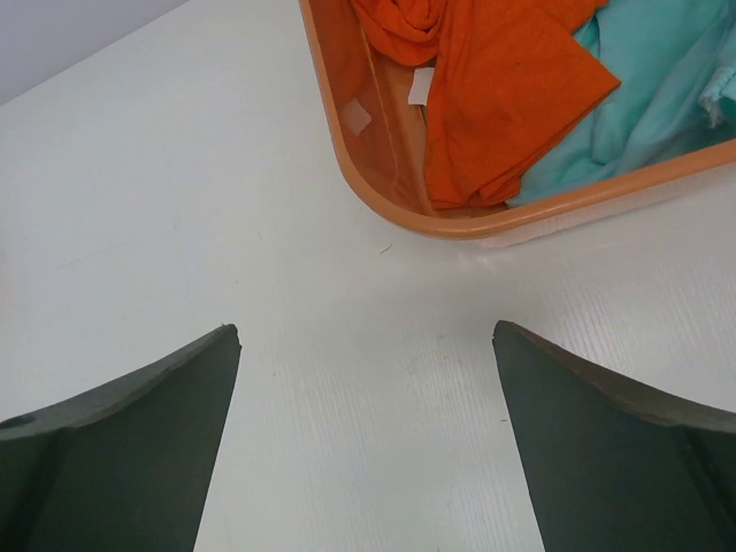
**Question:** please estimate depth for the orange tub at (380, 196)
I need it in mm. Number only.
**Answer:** 226

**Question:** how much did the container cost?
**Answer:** I can't tell its price from a photo.

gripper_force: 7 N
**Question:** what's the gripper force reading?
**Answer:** The gripper force reads 7 N.

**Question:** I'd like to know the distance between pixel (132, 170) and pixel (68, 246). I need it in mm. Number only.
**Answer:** 127

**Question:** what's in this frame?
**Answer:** An orange bin holding orange and mint fabric sits on a white surface, with two dark gripper fingers in the foreground.

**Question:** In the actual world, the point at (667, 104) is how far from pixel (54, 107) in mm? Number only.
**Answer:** 685

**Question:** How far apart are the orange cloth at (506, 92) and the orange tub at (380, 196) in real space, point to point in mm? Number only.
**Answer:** 142

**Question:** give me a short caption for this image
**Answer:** Wrist-camera view of folded fabric in a bin on a white table.

